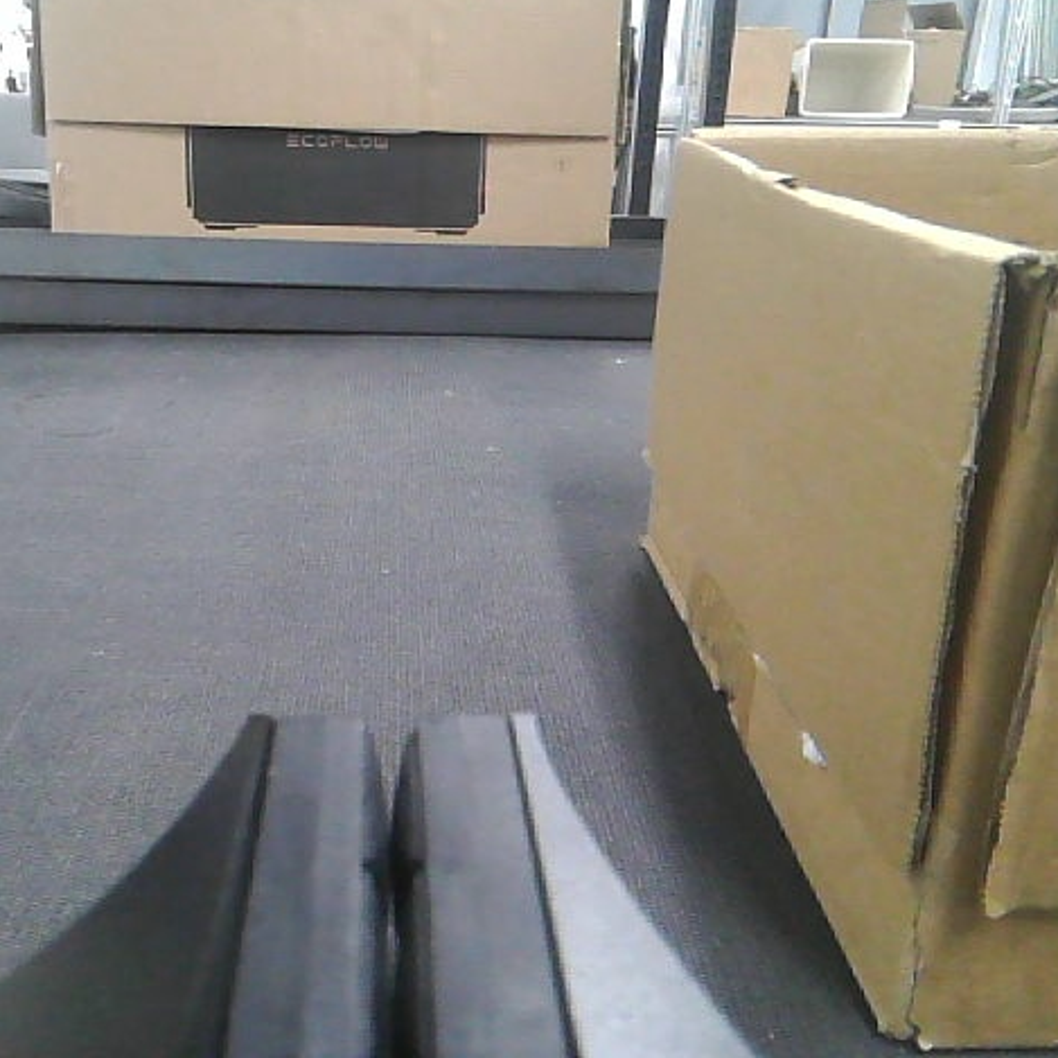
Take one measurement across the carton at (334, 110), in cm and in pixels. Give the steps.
True size ≈ 45.7 cm
Opposite edges: (48, 110), (614, 110)
Size in pixels = 614 - 48 = 566 px
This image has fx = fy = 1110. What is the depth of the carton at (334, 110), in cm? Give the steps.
Distance from the camera = focal length · true size / size in pixels = 1110 · 45.7 / 566 = 89.6 cm
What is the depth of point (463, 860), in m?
0.081
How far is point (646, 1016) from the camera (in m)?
0.067
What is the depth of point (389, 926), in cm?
8.0
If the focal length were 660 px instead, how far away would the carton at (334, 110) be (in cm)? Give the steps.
Distance from the camera = focal length · true size / size in pixels = 660 · 45.7 / 566 = 53.3 cm
